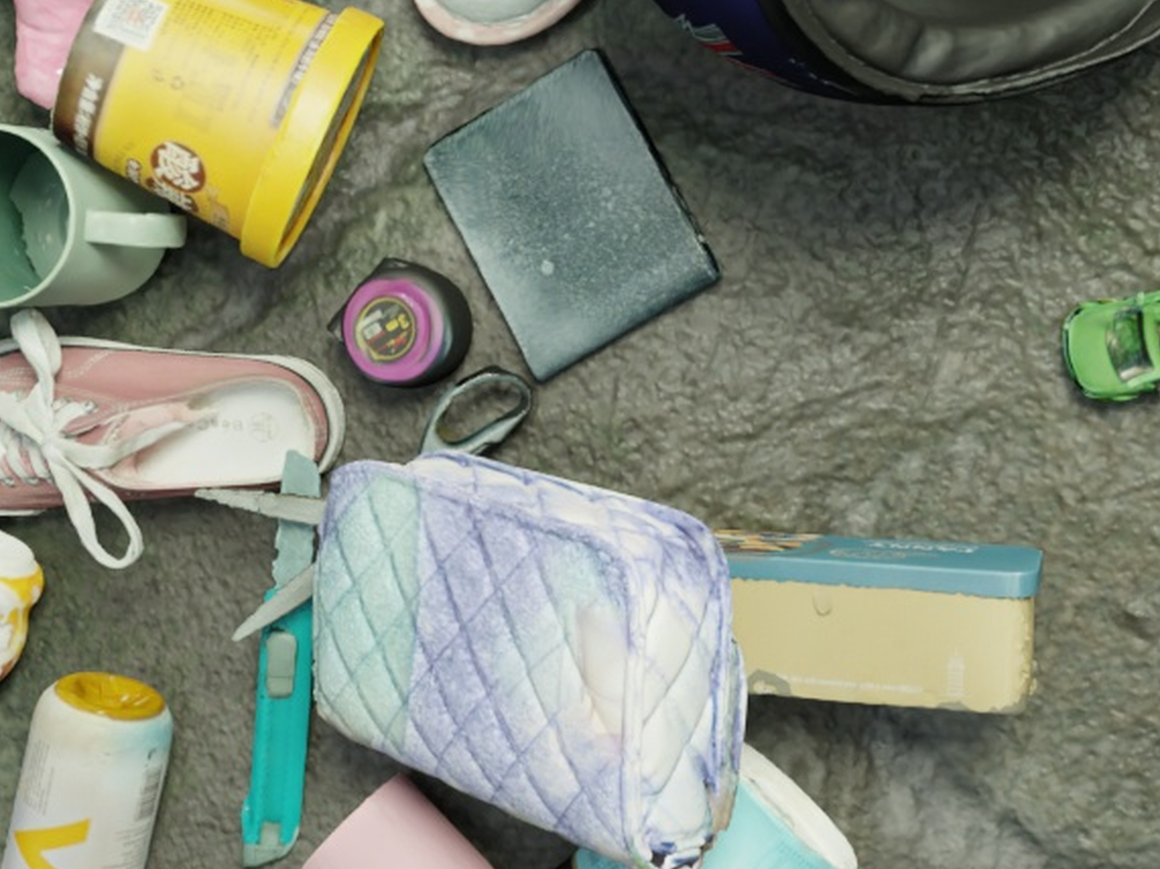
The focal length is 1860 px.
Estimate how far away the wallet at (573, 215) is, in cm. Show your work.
Edge pixels: (504, 100), (632, 331)
Physical size across the view ≈ 11.7 cm
Apparent size = √((632 - 504)² + (331 - 100)²) = 264 px
Depth = focal length · physical size / apparent size = 1860 · 11.7 / 264 = 82.4 cm
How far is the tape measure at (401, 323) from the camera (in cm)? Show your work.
Edge pixels: (360, 374), (452, 282)
Physical size across the view ≈ 5.9 cm
Apparent size = √((452 - 360)² + (374 - 282)²) = 130 px
Depth = focal length · physical size / apparent size = 1860 · 5.9 / 130 = 84.4 cm
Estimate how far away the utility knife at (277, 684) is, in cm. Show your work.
Edge pixels: (303, 453), (263, 866)
Physical size across the view ≈ 19.3 cm
Apparent size = √((303 - 263)² + (866 - 453)²) = 415 px
Depth = focal length · physical size / apparent size = 1860 · 19.3 / 415 = 86.5 cm
